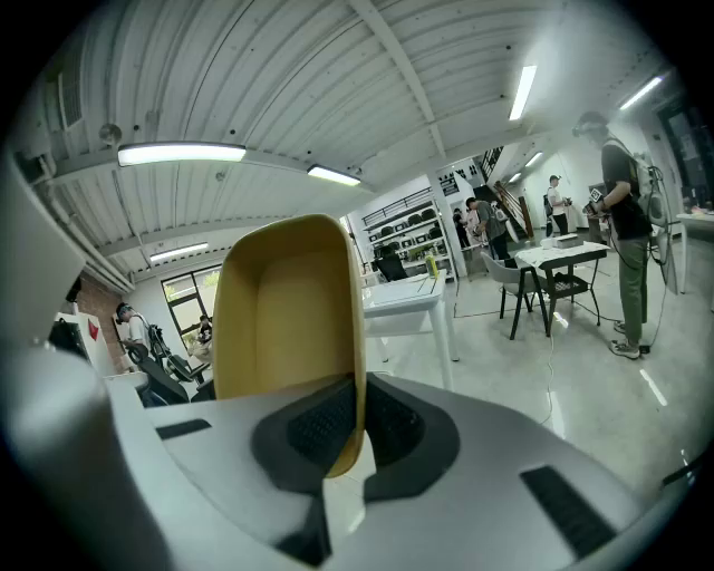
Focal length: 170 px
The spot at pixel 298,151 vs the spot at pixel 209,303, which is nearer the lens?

the spot at pixel 298,151

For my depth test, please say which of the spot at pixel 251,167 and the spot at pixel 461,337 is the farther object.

the spot at pixel 251,167

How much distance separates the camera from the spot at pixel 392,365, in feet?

~5 feet

